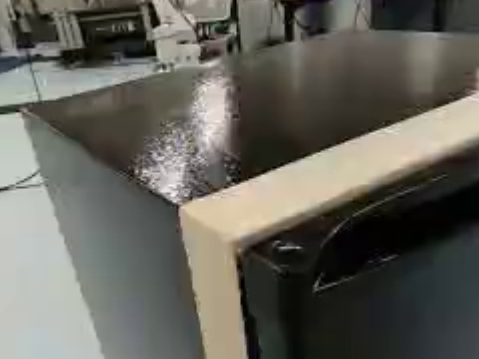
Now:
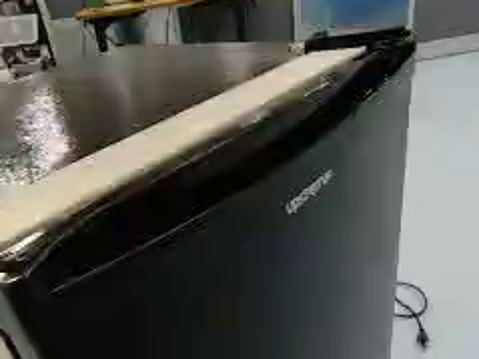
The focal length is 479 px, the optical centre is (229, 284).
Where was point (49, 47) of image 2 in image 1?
[237, 25]
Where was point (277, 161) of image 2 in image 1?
out of view
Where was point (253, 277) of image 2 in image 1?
out of view
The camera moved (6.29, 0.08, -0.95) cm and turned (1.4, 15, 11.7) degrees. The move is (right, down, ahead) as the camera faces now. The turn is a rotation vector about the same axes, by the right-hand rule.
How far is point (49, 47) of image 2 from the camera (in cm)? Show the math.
Same point in image 1: (237, 25)
Lens distortion: small
With the camera's turn undone = (237, 25) rotated by (-1.4, -15, -11.7) degrees = (57, 46)
Parallax in x = 57 - 49 = 8 px, too small to triangulate
Depth by eye: about 300.0 cm
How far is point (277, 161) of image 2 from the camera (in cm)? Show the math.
Same point in image 1: out of view, so can't triangulate
Depth by eye: about 32.4 cm
